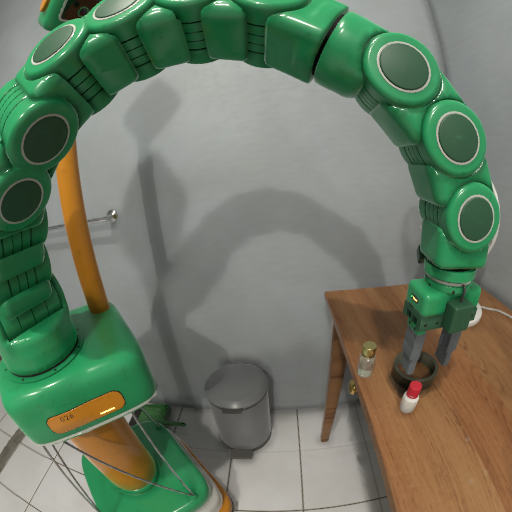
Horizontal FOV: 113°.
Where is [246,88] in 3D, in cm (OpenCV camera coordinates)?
(-3.0, -52.9, 70.7)

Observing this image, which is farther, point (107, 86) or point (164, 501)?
point (164, 501)

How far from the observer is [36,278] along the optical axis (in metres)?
0.311

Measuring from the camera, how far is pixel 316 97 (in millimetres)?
705

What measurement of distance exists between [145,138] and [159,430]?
40.94 inches

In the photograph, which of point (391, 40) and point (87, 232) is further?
point (87, 232)

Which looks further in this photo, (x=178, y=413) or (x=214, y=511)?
(x=178, y=413)

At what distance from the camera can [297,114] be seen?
728 millimetres

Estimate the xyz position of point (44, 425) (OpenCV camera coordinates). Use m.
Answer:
(-0.353, 0.283, 0.266)

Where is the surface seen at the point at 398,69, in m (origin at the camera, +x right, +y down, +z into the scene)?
(0.125, -0.163, 0.163)

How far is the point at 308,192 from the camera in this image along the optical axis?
2.659ft

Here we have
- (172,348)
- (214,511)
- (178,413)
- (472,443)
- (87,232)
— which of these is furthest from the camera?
(178,413)

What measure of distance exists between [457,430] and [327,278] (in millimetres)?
682

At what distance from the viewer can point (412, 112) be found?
0.593 feet

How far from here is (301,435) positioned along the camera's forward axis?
3.265 ft

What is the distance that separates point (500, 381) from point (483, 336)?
15.5 cm

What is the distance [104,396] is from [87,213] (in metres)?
0.778

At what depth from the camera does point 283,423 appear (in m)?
1.075

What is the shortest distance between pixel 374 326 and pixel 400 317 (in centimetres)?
8.5

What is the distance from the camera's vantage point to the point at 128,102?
72.7 centimetres

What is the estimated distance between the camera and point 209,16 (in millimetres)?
174

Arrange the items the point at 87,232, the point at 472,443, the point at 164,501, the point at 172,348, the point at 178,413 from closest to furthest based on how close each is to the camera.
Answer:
the point at 472,443
the point at 87,232
the point at 164,501
the point at 172,348
the point at 178,413

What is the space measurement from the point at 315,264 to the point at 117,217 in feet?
2.434
